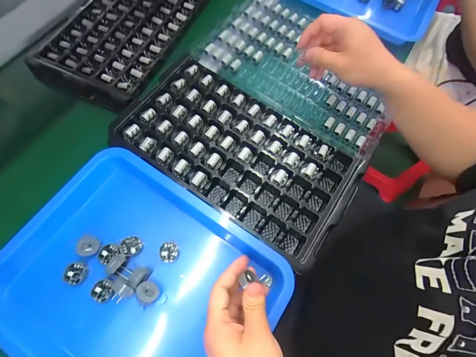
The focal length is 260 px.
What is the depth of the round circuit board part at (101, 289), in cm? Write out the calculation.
Edges: (101, 279), (101, 303)
True size ≈ 3.1 cm
Size in the image = 303 - 279 = 24 px
Depth = focal length × true size / size in the image = 260 × 3.1 / 24 = 33.6 cm
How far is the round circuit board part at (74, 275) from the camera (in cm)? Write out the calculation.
Edges: (63, 273), (87, 273)
True size ≈ 3.2 cm
Size in the image = 87 - 63 = 24 px
Depth = focal length × true size / size in the image = 260 × 3.2 / 24 = 34.7 cm
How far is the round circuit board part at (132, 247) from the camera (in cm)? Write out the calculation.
Edges: (119, 246), (143, 246)
True size ≈ 3.3 cm
Size in the image = 143 - 119 = 24 px
Depth = focal length × true size / size in the image = 260 × 3.3 / 24 = 35.8 cm
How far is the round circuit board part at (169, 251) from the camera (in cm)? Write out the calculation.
Edges: (169, 241), (169, 263)
True size ≈ 2.9 cm
Size in the image = 263 - 241 = 22 px
Depth = focal length × true size / size in the image = 260 × 2.9 / 22 = 34.3 cm
